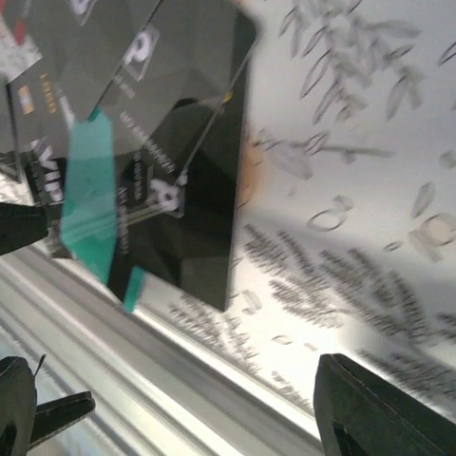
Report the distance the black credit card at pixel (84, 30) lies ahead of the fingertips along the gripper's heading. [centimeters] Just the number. 7.8
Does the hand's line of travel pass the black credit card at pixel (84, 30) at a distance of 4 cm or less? no
